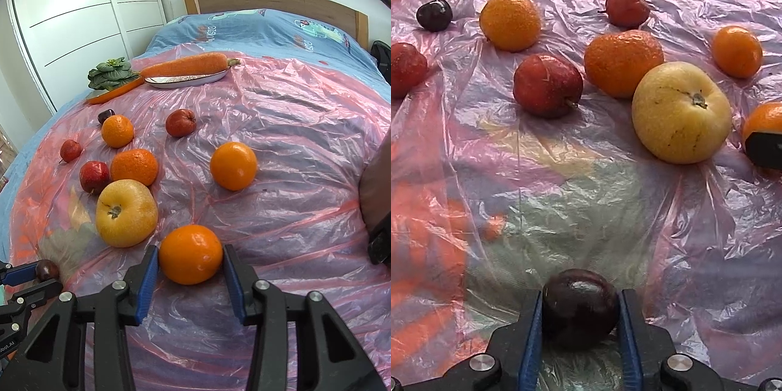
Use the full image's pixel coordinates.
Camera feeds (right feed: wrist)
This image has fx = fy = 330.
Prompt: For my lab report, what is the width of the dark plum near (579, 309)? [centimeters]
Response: 2.6 cm

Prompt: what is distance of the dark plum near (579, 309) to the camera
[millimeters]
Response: 103 mm

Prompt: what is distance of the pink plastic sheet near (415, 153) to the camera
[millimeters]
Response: 146 mm

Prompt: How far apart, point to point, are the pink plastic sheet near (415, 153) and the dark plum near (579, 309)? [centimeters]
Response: 10.9 cm

